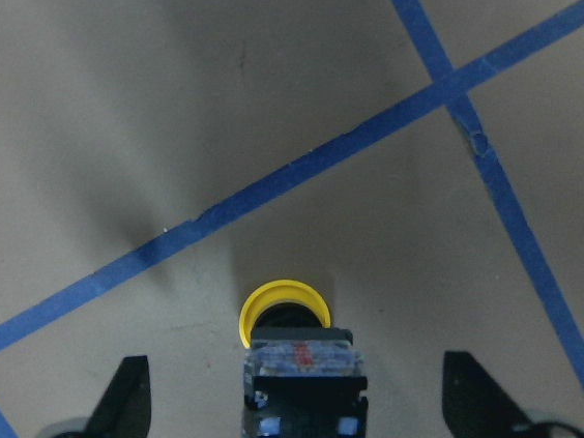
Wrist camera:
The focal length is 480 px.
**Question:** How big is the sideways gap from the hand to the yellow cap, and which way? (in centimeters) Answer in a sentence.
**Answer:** In the left-right direction, the yellow cap is displaced from the claw by 0.3 centimetres to the left.

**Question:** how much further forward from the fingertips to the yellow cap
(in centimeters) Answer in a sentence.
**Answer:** Counting only the direction the gripper points, the yellow cap is ahead of the jaw tips by 4.3 centimetres.

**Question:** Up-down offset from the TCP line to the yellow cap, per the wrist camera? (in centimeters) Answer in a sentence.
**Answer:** In the wrist camera image, the vertical offset of the yellow cap from the gripper's pointing line is 1.0 centimetres up.

